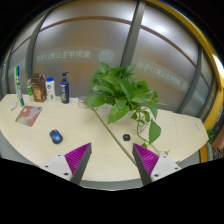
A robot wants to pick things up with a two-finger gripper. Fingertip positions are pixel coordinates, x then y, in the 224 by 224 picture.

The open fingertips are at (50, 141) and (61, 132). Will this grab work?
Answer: Yes

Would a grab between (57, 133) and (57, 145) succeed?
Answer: No

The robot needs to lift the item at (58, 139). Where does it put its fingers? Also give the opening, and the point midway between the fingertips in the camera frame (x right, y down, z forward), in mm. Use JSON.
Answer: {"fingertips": [[50, 141], [61, 133]], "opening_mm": 81, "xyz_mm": [-291, 134, 372]}

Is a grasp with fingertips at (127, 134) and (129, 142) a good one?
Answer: Yes

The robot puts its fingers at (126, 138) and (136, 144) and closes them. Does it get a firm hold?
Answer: No

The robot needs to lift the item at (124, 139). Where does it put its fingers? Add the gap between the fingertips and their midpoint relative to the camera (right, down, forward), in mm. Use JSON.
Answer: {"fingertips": [[121, 135], [131, 141]], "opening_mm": 67, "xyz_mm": [82, 152, 483]}

